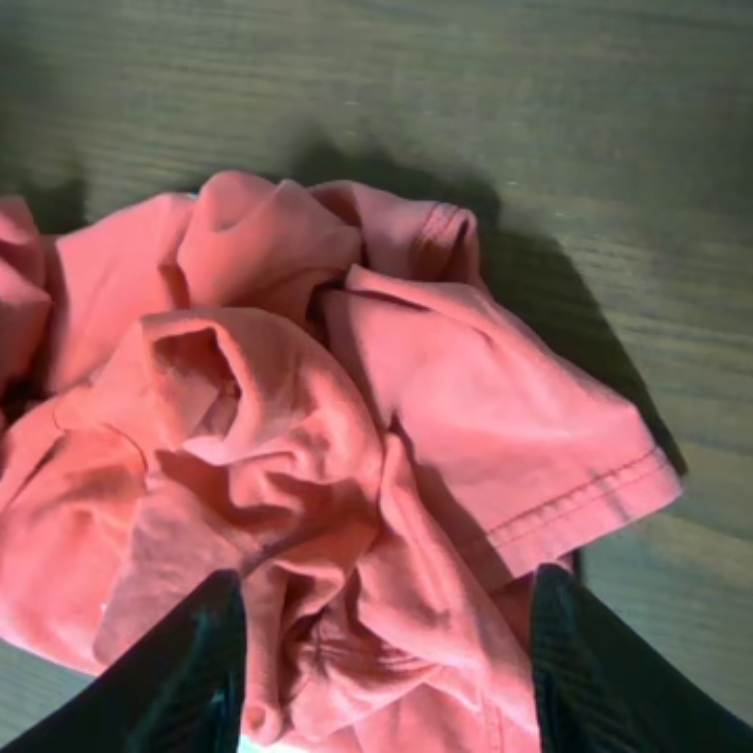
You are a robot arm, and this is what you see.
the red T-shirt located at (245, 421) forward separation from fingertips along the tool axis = 4.3 in.
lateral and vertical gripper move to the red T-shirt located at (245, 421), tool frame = Left 1.7 in; down 1.1 in.
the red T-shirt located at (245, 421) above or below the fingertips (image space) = Above.
